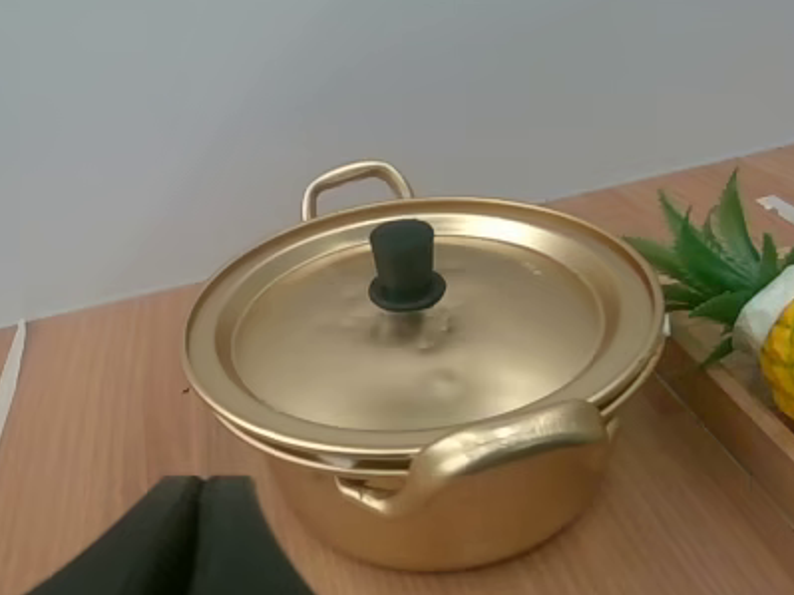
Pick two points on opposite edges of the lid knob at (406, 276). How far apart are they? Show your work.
Real span ~ 3.2 cm
Endpoints: (406, 219), (406, 311)
Apparent span = 311 - 219 = 92 px
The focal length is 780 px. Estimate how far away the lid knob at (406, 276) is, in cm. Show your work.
Distance from the camera = focal length * real span / apparent span = 780 * 3.2 / 92 = 27.1 cm
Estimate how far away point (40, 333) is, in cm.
48.5
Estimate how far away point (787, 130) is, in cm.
49.1
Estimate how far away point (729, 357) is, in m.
0.30
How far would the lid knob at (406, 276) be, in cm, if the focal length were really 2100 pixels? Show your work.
Distance from the camera = focal length * real span / apparent span = 2100 * 3.2 / 92 = 73.0 cm
